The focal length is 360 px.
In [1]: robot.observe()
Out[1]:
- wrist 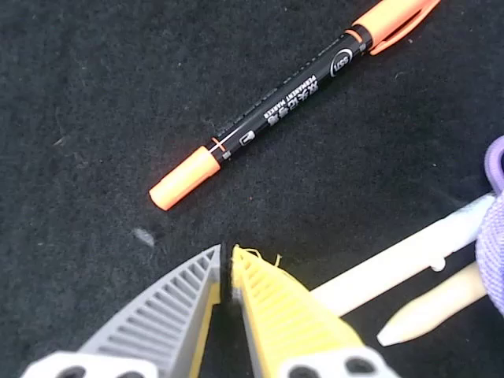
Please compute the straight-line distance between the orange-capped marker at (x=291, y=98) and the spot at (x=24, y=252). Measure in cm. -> 11.5 centimeters.
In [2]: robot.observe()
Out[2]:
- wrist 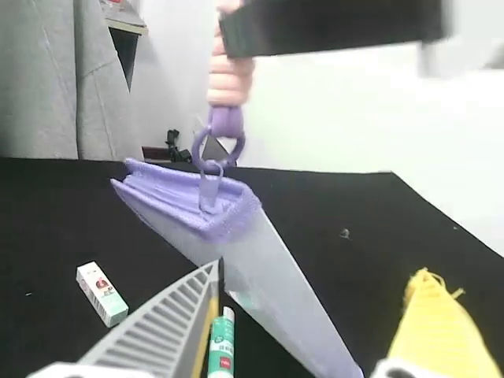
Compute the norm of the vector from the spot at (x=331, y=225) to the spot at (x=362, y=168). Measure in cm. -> 37.4 centimeters.
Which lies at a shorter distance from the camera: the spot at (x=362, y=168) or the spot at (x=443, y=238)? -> The spot at (x=443, y=238).
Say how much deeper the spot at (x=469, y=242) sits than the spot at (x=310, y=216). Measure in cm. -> 8.7 centimeters.
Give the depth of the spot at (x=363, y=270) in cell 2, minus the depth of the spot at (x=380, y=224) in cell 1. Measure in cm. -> 30.8 centimeters.
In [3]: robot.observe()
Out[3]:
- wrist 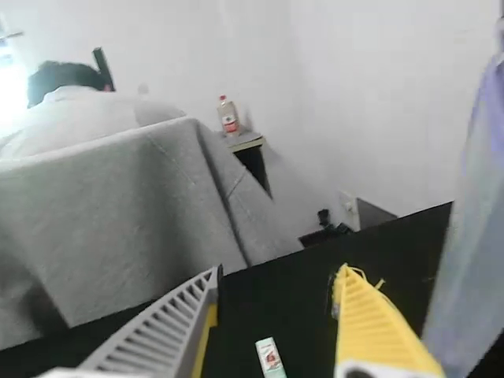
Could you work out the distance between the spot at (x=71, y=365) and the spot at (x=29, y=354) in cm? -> 8.2 centimeters.
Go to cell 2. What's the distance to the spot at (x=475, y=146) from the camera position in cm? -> 64.4 centimeters.
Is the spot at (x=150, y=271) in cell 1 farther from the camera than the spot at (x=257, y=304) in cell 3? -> No.
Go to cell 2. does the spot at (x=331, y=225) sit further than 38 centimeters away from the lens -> Yes.
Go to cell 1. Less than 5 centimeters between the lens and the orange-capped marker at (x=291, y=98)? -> No.
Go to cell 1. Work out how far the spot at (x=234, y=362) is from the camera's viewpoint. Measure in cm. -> 13.6 centimeters.
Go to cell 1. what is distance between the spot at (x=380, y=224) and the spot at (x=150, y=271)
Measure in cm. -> 9.1 centimeters.
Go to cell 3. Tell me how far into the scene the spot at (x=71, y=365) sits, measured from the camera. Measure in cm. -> 41.0 centimeters.
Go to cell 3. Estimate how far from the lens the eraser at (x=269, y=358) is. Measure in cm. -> 34.3 centimeters.
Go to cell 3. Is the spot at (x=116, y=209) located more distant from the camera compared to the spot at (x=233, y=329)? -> Yes.
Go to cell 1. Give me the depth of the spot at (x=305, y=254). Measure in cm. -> 14.0 centimeters.
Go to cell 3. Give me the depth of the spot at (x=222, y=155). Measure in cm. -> 57.3 centimeters.
